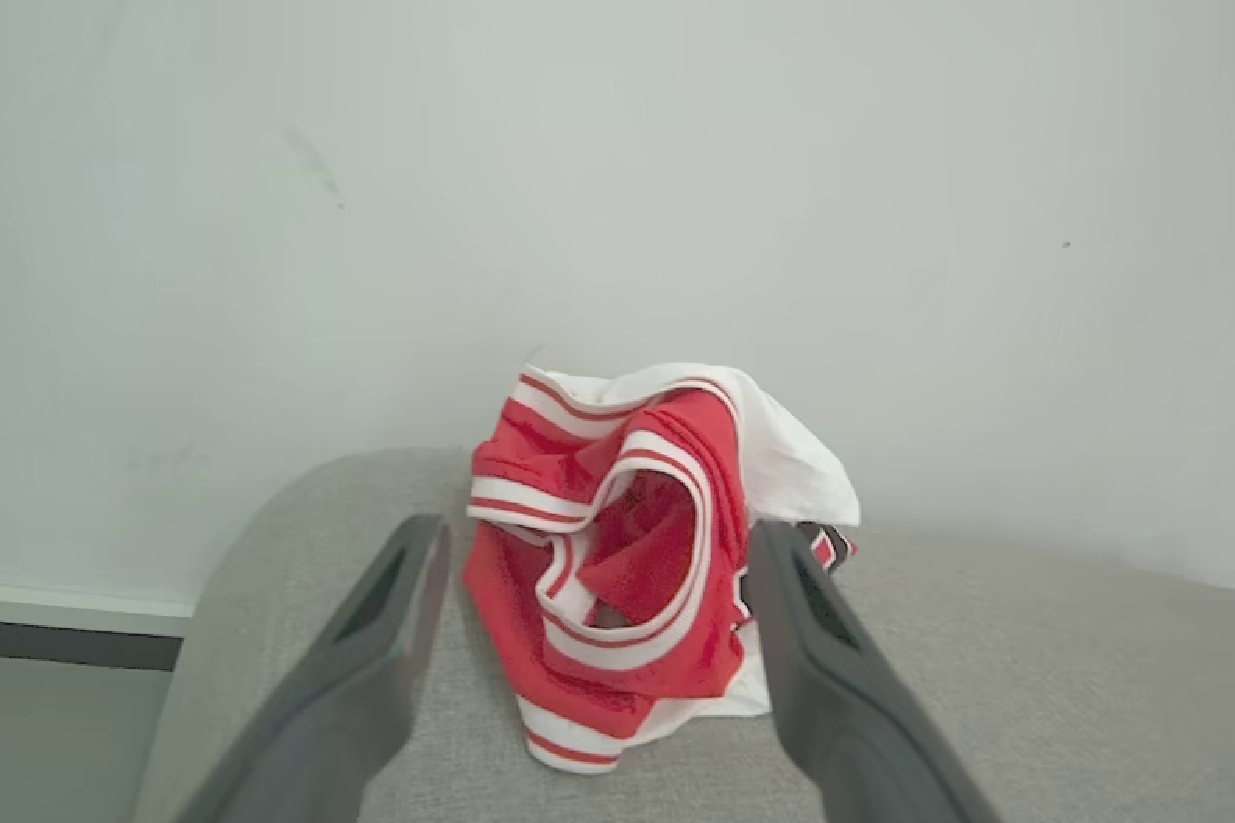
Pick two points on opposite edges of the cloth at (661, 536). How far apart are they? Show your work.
Actual size ≈ 13.0 cm
Edges: (658, 367), (665, 733)
Size in the image = √((665 - 658)² + (733 - 367)²) = 366 px
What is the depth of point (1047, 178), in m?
0.522
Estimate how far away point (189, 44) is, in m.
0.385
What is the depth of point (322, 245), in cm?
45.9
